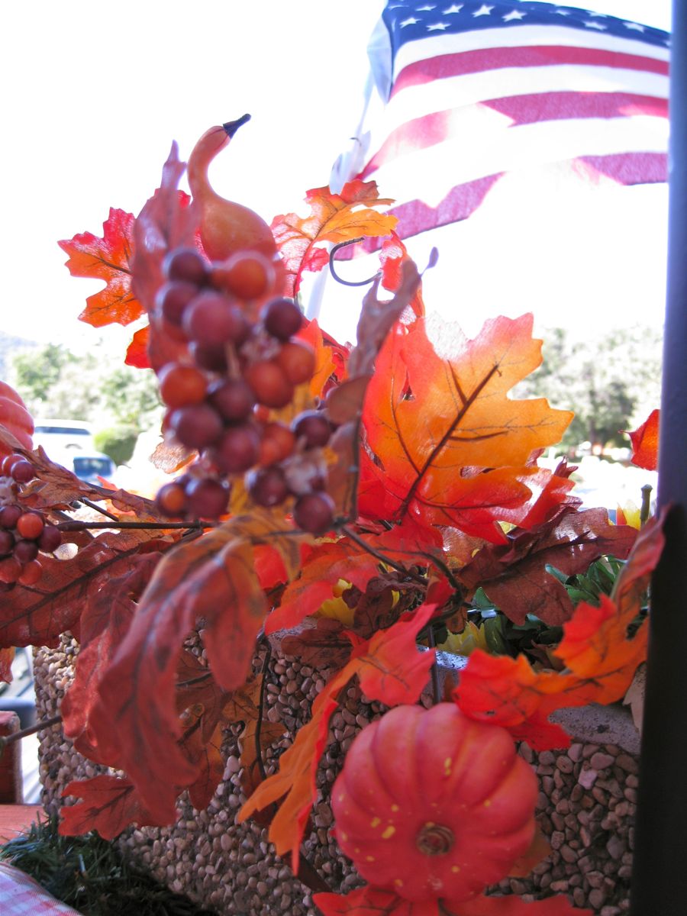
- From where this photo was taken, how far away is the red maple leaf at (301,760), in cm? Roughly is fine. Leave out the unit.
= 42
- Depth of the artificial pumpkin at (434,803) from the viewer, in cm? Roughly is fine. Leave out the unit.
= 38
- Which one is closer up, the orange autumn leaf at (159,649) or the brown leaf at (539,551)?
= orange autumn leaf
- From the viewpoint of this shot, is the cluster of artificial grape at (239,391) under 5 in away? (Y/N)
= N.
